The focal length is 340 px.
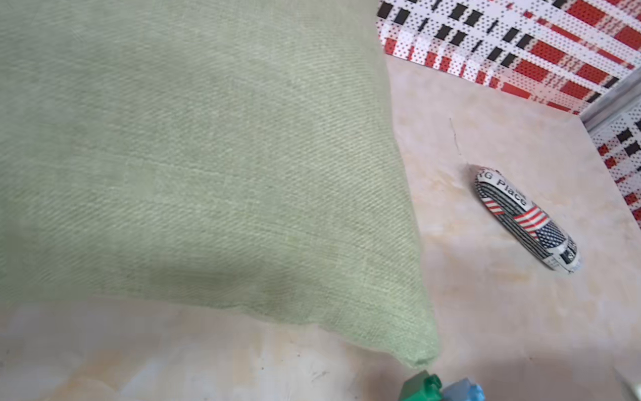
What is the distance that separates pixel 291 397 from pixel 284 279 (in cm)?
12.2

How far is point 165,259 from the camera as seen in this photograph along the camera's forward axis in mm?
154

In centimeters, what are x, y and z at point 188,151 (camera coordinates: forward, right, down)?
(15.4, -5.9, -2.0)

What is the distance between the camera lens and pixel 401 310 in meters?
0.187

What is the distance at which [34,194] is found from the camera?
138 millimetres

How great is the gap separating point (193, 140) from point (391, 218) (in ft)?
0.384

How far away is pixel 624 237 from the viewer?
1.737ft

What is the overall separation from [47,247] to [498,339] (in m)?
0.377

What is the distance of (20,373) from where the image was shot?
196 mm

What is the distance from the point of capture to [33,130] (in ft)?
0.468

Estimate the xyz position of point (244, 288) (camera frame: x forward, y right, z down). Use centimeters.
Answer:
(17.1, -3.9, 4.3)

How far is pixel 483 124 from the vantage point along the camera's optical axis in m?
0.535

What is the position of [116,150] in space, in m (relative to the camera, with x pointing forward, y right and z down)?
(0.146, -0.087, -0.019)

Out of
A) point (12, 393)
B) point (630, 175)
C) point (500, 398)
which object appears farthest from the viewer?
point (630, 175)

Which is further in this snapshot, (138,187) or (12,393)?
(12,393)

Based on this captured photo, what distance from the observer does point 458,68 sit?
1.938ft

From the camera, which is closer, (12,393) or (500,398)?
(12,393)

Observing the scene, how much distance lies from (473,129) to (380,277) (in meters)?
0.410

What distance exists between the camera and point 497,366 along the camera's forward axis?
324 millimetres

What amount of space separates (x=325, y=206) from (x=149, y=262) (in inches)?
3.44

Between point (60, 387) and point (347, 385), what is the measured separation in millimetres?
194

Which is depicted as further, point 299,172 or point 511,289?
point 511,289

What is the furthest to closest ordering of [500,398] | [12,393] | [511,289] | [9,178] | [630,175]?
[630,175] → [511,289] → [500,398] → [12,393] → [9,178]
